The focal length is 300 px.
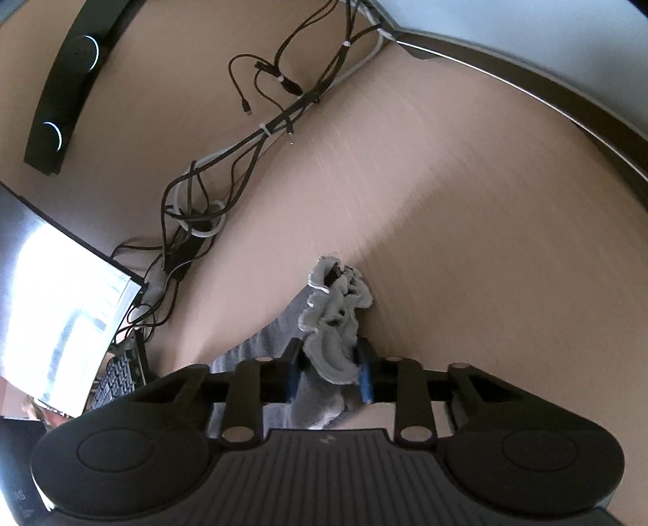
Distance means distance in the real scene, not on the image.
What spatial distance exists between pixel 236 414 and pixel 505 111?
0.227m

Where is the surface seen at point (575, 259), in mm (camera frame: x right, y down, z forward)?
(116, -7, 104)

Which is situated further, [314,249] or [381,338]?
[314,249]

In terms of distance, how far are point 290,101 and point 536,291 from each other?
37.5 centimetres

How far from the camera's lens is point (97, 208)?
41.1cm

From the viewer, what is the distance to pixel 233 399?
0.228 feet

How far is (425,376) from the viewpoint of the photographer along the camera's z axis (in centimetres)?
8.3

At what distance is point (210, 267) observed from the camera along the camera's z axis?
392 mm

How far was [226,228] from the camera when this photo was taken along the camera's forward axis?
0.408m

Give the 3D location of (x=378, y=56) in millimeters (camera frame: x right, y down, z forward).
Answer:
(70, -291, 319)

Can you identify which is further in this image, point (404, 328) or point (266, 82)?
point (266, 82)

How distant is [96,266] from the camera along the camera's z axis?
258mm

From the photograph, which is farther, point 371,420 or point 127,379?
point 127,379

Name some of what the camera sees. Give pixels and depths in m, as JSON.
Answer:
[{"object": "keyboard", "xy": [118, 376], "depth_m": 0.405}]

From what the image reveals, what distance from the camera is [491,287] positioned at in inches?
5.22

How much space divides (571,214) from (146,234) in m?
0.580

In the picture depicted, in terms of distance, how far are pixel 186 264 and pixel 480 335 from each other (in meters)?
0.451

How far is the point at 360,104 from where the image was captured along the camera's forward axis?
0.969ft
